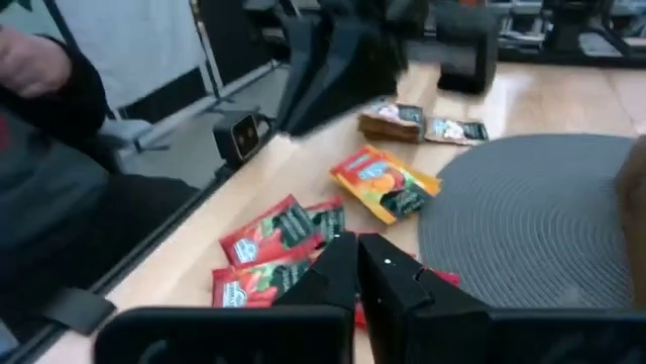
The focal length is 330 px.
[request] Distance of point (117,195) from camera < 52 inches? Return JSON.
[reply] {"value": true}
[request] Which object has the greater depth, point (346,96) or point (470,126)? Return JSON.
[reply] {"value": "point (470,126)"}
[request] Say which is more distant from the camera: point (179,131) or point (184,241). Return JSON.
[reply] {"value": "point (179,131)"}
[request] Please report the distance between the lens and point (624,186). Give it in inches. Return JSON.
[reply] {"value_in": 11.5}
